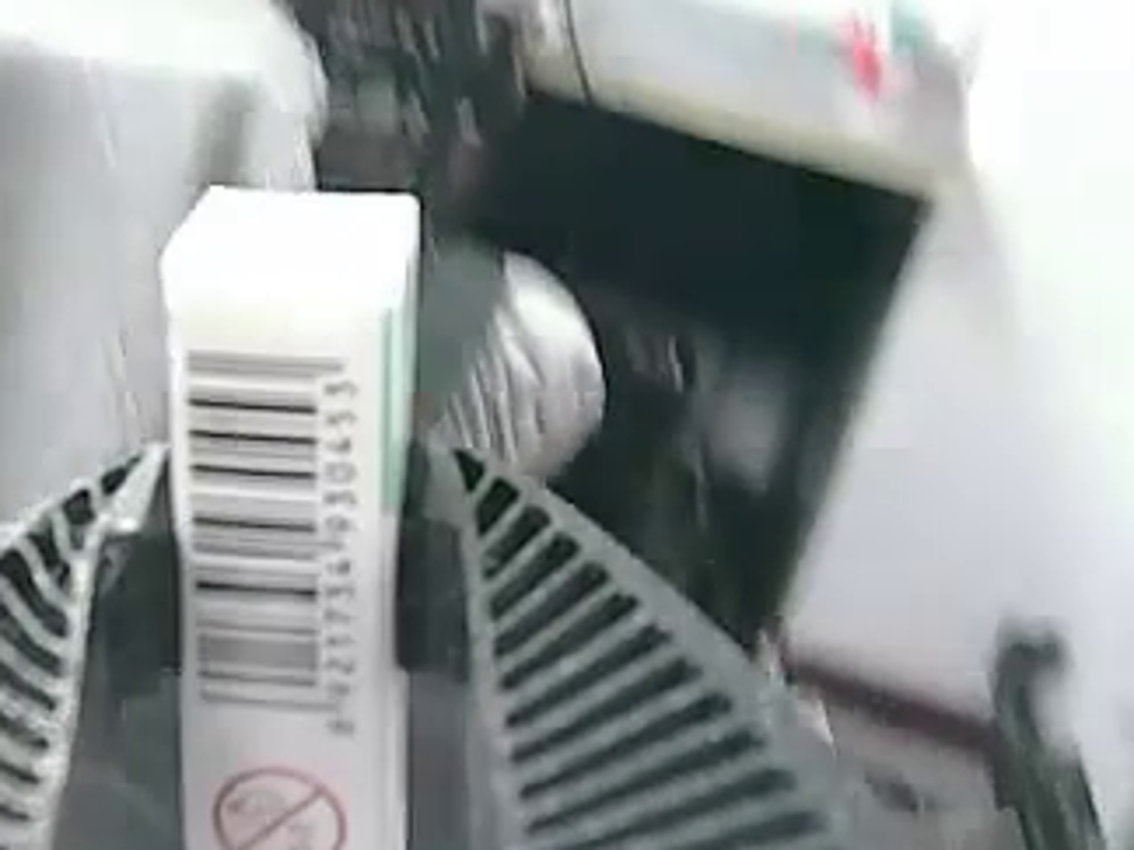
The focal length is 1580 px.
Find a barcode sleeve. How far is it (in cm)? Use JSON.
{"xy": [295, 557], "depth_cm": 12.6}
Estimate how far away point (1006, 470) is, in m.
1.61
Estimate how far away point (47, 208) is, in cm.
50.8
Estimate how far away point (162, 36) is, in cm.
51.7
